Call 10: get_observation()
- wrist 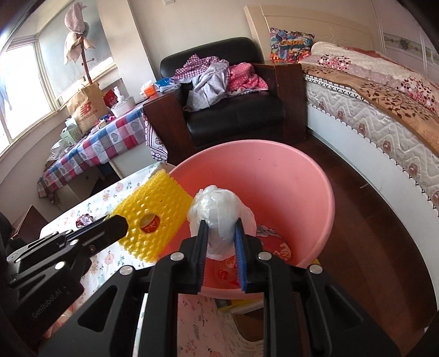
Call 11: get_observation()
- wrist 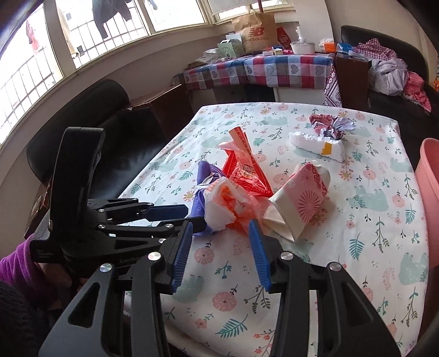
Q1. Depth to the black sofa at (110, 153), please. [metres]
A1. 0.803 m

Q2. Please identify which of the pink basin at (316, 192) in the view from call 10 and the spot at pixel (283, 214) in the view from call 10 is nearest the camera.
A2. The pink basin at (316, 192) in the view from call 10

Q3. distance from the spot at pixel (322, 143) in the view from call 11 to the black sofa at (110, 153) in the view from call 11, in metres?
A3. 0.980 m

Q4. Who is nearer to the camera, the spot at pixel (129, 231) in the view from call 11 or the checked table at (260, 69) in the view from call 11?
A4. The spot at pixel (129, 231) in the view from call 11

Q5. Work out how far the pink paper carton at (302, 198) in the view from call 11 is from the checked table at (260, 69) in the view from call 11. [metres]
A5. 1.004 m

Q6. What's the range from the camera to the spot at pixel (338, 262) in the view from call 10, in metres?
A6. 0.469 m

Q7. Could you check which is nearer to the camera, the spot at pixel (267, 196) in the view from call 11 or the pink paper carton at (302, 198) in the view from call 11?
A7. The pink paper carton at (302, 198) in the view from call 11

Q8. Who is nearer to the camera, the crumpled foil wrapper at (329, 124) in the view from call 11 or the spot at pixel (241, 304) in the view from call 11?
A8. The spot at pixel (241, 304) in the view from call 11

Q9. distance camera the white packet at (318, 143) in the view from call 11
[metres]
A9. 0.214 m

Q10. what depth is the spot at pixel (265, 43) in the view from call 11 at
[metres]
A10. 0.953 m

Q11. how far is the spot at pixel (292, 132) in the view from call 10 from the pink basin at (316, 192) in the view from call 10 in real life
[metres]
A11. 0.919 m

